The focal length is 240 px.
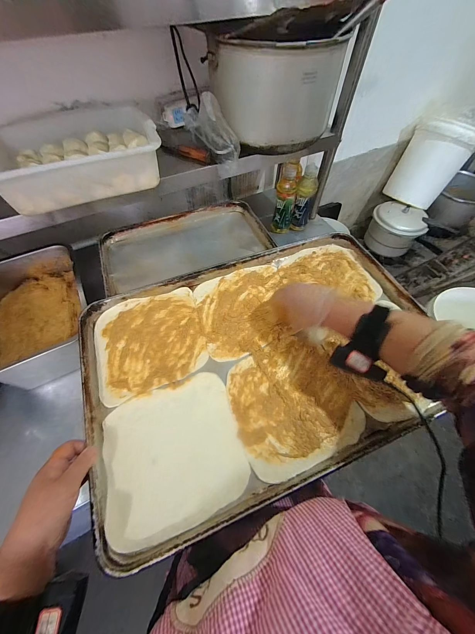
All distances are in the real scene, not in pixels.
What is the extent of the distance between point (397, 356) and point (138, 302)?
1.478ft

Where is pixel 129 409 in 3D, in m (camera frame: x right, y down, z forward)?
(-0.169, 0.145, 0.380)

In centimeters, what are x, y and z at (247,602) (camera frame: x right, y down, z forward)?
(0.8, 24.0, 20.4)

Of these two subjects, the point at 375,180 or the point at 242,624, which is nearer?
the point at 242,624

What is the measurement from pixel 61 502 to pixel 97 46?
0.93 metres

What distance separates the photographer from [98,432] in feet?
1.18

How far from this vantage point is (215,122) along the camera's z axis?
0.58 meters

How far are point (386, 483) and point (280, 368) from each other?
4.034 ft

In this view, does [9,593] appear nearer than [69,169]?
Yes

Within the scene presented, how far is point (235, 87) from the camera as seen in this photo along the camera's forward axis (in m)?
0.58

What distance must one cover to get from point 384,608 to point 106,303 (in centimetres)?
52.1

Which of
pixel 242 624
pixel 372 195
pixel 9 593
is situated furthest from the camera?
pixel 372 195

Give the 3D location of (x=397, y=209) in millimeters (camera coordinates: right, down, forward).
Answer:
(871, -585, 1324)

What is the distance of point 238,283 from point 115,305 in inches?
9.86

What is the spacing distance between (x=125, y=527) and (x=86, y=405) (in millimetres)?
170

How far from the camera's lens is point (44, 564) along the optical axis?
0.26 m

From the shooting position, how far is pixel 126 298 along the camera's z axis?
480mm

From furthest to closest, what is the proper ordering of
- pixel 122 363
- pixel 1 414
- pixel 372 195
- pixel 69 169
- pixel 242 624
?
pixel 372 195 → pixel 1 414 → pixel 69 169 → pixel 122 363 → pixel 242 624

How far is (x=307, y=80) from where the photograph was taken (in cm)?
51.2

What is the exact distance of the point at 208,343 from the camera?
44.3 cm

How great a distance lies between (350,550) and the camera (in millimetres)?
205

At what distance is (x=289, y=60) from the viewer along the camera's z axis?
1.648 ft

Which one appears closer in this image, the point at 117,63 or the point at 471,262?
the point at 117,63
